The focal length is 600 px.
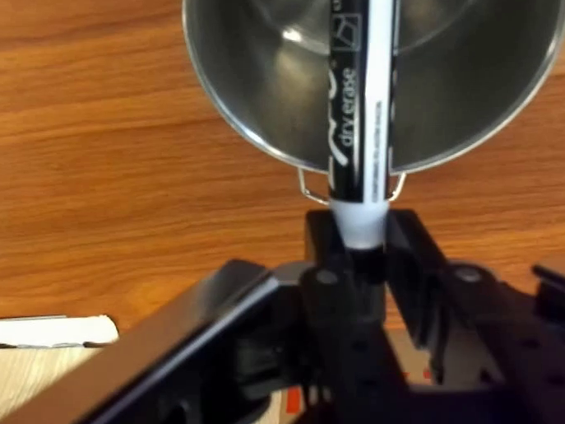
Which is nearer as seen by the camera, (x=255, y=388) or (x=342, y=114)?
(x=255, y=388)

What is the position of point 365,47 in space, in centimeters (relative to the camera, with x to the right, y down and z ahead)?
(1.9, -3.8, 13.9)

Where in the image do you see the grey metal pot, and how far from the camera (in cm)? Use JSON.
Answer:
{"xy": [462, 74], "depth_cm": 18.4}

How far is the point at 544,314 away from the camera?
11.8 cm

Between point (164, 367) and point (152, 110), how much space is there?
6.64 inches

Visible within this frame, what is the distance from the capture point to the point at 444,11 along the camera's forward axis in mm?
198

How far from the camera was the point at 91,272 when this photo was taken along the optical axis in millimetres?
325

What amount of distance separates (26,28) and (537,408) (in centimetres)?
22.0

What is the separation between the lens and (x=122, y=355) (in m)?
0.103

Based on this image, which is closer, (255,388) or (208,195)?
(255,388)

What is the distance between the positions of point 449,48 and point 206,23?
0.081 m

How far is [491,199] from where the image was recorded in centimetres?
26.0

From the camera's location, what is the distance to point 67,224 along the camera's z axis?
0.987 feet

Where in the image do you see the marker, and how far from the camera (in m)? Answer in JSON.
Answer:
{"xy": [363, 74], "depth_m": 0.141}

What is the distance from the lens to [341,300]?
116 mm

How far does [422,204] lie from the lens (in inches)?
10.50

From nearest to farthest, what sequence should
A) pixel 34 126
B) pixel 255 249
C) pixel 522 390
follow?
pixel 522 390
pixel 34 126
pixel 255 249

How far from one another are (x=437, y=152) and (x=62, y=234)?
209 mm

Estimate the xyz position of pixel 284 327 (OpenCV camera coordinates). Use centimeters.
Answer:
(0.0, 2.2, 11.4)
